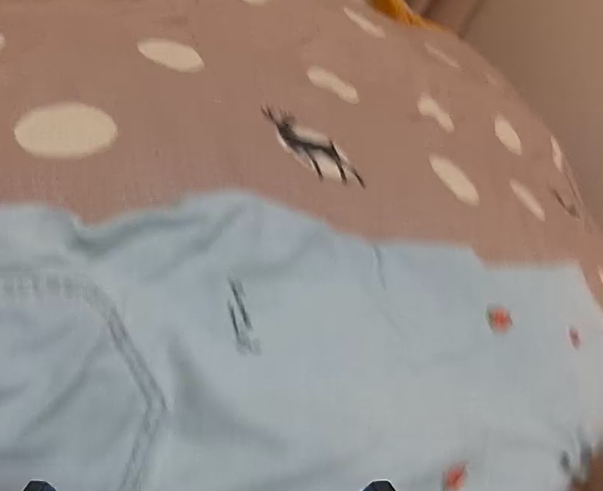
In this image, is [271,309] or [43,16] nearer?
[271,309]

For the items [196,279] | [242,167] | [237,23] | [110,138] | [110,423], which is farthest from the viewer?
[237,23]

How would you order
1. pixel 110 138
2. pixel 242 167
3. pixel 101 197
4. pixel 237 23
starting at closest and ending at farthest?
1. pixel 101 197
2. pixel 110 138
3. pixel 242 167
4. pixel 237 23

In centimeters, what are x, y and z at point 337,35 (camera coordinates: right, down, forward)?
(6.0, -29.3, 60.3)

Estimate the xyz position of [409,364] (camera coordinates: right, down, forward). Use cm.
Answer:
(5.8, 6.0, 23.6)

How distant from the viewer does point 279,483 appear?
0.154m

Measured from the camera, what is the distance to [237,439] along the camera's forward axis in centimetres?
15.6

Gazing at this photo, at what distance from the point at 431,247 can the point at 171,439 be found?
0.230 metres

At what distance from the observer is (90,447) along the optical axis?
0.122 metres

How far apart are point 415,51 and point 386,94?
0.168 m

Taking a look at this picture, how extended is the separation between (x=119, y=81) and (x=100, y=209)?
17.2 centimetres

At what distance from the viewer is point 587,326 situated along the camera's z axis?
1.418 ft

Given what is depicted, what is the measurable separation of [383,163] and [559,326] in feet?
0.737

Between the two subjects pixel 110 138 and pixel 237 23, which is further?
pixel 237 23

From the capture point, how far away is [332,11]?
2.032ft

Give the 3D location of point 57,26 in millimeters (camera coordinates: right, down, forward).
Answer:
(-222, -236, 385)

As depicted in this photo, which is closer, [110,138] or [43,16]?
[110,138]

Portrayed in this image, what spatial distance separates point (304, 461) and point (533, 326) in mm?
269

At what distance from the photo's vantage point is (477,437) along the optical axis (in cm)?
22.9

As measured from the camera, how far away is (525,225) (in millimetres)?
546

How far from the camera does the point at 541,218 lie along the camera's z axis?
61.7 centimetres

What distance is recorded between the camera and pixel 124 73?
1.194 feet

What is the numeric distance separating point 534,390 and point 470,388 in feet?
0.266
